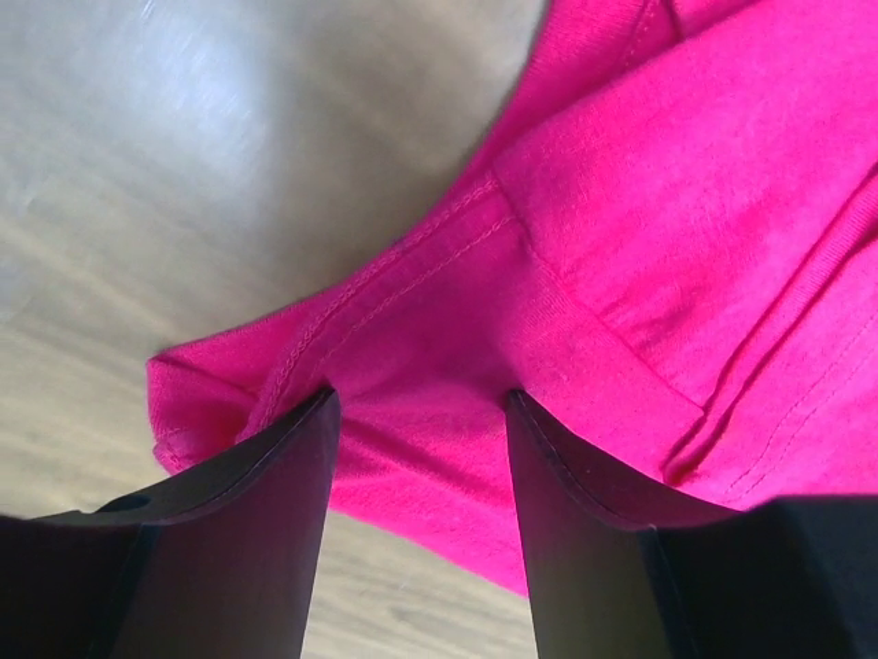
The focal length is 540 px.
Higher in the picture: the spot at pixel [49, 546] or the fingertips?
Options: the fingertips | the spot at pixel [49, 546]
the fingertips
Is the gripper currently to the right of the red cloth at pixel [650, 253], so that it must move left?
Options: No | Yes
No
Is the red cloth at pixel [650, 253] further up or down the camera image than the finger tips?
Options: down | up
up
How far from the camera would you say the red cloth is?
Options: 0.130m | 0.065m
0.130m
